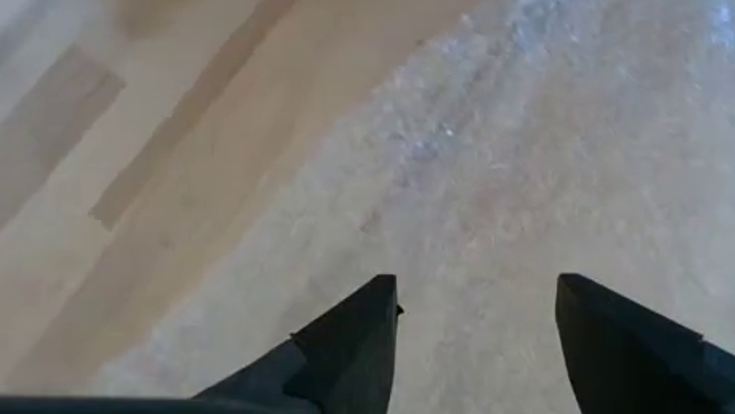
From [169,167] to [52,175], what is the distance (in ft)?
0.177

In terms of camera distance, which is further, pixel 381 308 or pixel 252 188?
pixel 252 188

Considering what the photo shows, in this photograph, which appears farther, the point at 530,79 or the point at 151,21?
the point at 151,21

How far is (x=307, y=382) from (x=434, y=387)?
0.416ft

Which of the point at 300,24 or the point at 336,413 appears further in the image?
the point at 300,24

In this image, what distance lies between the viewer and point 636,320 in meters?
0.076

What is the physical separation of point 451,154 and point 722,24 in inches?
4.76

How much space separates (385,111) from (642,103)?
0.330 feet

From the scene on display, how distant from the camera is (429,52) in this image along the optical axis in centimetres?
21.5

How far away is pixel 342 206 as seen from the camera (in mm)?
204

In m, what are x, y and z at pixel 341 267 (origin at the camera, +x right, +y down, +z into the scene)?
(-0.009, 0.023, 0.197)

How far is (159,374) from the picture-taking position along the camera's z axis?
19.9 centimetres

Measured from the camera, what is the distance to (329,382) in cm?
6.3

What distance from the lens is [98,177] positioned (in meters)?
0.230

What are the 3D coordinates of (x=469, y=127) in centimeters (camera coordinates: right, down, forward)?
(4.1, -3.1, 20.3)

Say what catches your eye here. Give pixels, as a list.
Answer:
- clear bubble-wrap sheet [620,121]

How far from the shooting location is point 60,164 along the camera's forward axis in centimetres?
23.6

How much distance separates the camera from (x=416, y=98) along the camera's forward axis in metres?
0.211
